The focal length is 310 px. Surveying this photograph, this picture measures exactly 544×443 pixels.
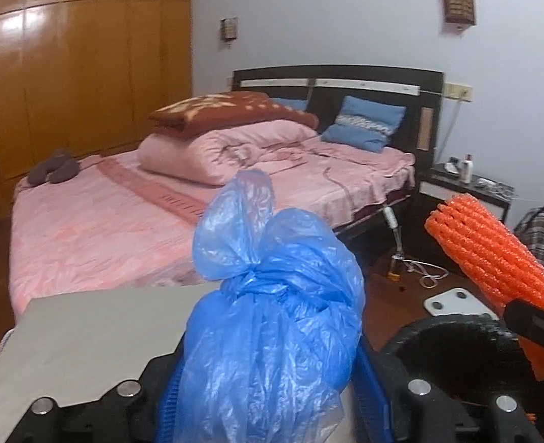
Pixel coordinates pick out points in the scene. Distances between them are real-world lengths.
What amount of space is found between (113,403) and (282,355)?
0.048m

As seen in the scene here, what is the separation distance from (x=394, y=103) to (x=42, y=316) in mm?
1942

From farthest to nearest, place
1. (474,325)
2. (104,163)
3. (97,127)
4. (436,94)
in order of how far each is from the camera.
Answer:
1. (97,127)
2. (104,163)
3. (436,94)
4. (474,325)

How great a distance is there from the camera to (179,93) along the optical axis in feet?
10.644

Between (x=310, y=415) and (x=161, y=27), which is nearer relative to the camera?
(x=310, y=415)

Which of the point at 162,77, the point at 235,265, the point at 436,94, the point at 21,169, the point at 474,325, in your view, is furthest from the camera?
the point at 162,77

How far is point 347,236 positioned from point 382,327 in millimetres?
405

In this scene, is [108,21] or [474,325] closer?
[474,325]

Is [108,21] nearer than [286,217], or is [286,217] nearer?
[286,217]

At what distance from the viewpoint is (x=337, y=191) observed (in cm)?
122.1

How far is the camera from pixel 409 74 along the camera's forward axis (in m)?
1.596

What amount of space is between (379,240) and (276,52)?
1.796 metres

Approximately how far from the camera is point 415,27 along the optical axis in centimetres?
147.9

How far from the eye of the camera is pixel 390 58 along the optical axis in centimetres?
167.0

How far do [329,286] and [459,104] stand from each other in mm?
1856

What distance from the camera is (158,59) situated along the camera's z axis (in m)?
2.915

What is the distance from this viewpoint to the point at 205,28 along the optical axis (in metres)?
2.864

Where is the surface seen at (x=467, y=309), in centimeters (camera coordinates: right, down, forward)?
(86.5, 37.0, 113.4)

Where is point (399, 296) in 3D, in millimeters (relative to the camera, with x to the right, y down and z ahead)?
(572, 327, 1272)

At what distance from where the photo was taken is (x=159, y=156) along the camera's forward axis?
1.327 meters

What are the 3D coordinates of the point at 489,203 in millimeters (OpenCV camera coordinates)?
(1005, -106, 1181)

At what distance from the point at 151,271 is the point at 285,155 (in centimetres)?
90.7

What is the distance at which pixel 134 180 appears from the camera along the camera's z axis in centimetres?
134.7
